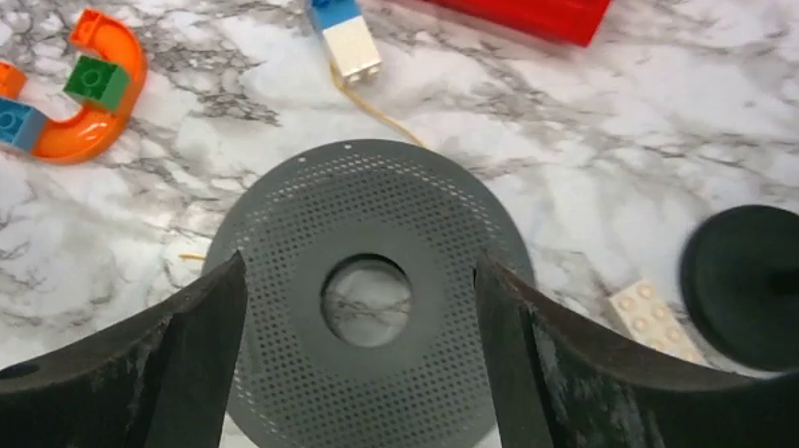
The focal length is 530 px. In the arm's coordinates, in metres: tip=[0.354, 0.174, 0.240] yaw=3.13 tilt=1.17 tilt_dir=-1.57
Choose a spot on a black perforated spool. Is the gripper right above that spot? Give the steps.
Black perforated spool: at (366, 209)
Spot straight below the gripper: (379, 327)
Gap right in the picture ≈ -0.007 m
Gap up in the picture ≈ 0.066 m
Picture right, in the arm's axes = (cos(yaw), sin(yaw)) = (cos(3.13), sin(3.13)) = (-1.000, 0.012)
Picture up, in the arm's axes = (-sin(yaw), cos(yaw)) = (-0.012, -1.000)
Move = gap right × picture right + gap up × picture up = -0.007 × (-1.000, 0.012) + 0.066 × (-0.012, -1.000) = (0.006, -0.066) m
New position = tip + move = (0.354, 0.174) + (0.006, -0.066) = (0.360, 0.108) m
Length of the move = √(0.006² + (-0.066)²) = 0.066 m
Lined up (within 0.02 m)? 0.066 ≥ 0.02, so no
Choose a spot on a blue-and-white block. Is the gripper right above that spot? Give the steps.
Blue-and-white block: at (345, 19)
Spot straight below the gripper: (379, 327)
Gap right in the picture ≈ -0.023 m
Gap up in the picture ≈ 0.220 m
Picture right, in the arm's axes = (cos(yaw), sin(yaw)) = (cos(3.13), sin(3.13)) = (-1.000, 0.012)
Picture up, in the arm's axes = (-sin(yaw), cos(yaw)) = (-0.012, -1.000)
Move = gap right × picture right + gap up × picture up = -0.023 × (-1.000, 0.012) + 0.220 × (-0.012, -1.000) = (0.020, -0.220) m
New position = tip + move = (0.354, 0.174) + (0.020, -0.220) = (0.374, -0.046) m
Length of the move = √(0.020² + (-0.220)²) = 0.221 m
Lined up (within 0.02 m)? 0.221 ≥ 0.02, so no
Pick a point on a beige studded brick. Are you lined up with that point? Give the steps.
Beige studded brick: at (653, 318)
Spot straight below the gripper: (379, 327)
Gap right in the picture ≈ 0.182 m
Gap up in the picture ≈ 0.001 m
Picture right, in the arm's axes = (cos(yaw), sin(yaw)) = (cos(3.13), sin(3.13)) = (-1.000, 0.012)
Picture up, in the arm's axes = (-sin(yaw), cos(yaw)) = (-0.012, -1.000)
Move = gap right × picture right + gap up × picture up = 0.182 × (-1.000, 0.012) + 0.001 × (-0.012, -1.000) = (-0.182, 0.001) m
New position = tip + move = (0.354, 0.174) + (-0.182, 0.001) = (0.172, 0.175) m
Length of the move = √((-0.182)² + 0.001²) = 0.182 m
Lined up (within 0.02 m)? 0.182 ≥ 0.02, so no
